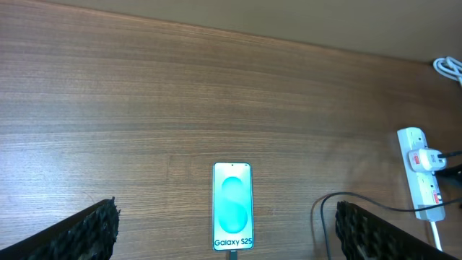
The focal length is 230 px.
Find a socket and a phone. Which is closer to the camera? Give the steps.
Socket: pixel (424, 188), depth ≈ 50.5 cm
Phone: pixel (232, 194), depth ≈ 41.1 cm
Depths: 41.1 < 50.5
Closer to the camera: phone
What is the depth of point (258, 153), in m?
0.455
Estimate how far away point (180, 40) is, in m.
0.484
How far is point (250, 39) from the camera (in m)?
0.533
